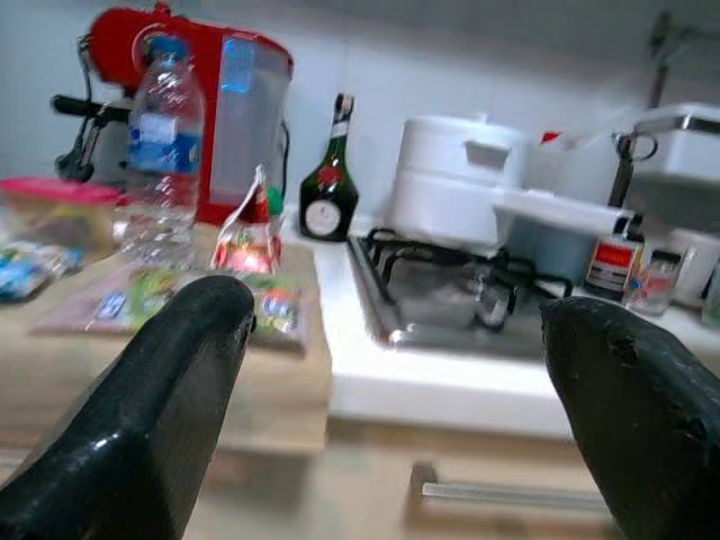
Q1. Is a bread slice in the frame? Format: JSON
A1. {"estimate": false}

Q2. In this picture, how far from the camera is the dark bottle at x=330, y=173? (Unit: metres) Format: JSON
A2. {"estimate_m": 0.734}

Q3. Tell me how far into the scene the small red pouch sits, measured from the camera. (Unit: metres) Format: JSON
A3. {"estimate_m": 0.421}

